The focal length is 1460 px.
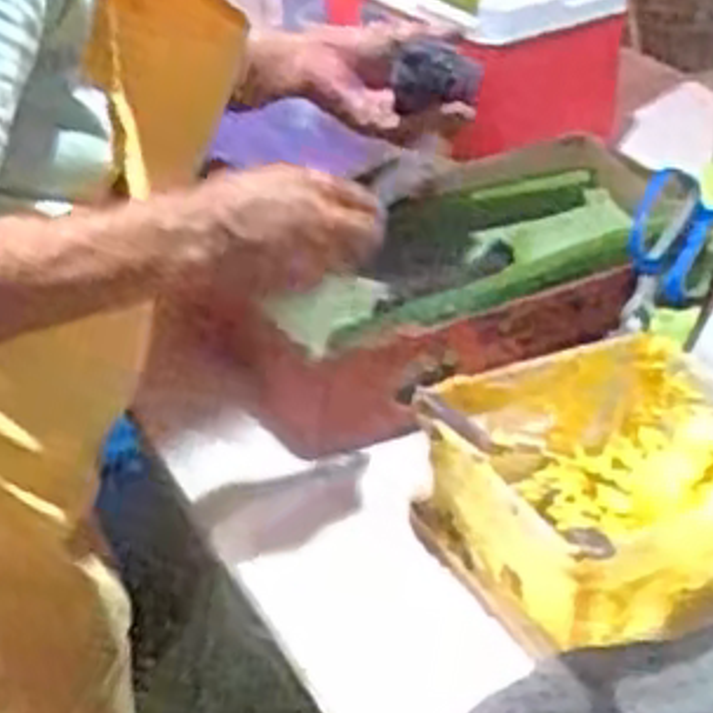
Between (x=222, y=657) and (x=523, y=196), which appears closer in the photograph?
(x=222, y=657)

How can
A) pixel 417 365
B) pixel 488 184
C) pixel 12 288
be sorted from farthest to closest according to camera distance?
1. pixel 488 184
2. pixel 417 365
3. pixel 12 288

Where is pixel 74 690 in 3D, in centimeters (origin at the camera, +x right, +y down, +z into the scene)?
(-17.3, 20.5, 91.3)

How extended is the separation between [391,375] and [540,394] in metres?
0.102

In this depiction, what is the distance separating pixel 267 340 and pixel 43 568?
21.1cm

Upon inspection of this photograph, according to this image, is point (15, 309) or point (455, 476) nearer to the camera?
point (15, 309)

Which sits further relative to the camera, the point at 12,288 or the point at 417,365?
the point at 417,365

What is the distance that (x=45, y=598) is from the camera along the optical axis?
2.951ft

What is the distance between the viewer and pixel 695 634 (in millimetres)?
810

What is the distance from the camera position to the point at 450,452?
0.858m

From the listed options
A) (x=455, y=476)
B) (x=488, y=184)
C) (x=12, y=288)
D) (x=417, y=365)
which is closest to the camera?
(x=12, y=288)

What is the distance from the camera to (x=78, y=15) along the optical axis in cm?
78.7

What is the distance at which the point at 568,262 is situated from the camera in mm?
1052

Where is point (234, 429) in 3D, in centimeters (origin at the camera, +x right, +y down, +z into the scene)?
(-8.2, 4.9, 99.0)

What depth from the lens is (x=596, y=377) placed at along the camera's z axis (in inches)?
37.63

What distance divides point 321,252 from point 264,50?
308mm

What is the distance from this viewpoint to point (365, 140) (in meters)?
1.081

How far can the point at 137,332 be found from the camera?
0.874 meters

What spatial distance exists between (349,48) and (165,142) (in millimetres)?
171

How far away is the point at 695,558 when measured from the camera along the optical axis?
0.815 meters

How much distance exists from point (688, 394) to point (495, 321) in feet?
0.516

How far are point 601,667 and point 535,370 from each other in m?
0.217

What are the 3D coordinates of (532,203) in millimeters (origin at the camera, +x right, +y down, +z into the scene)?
(150, -130, 1233)
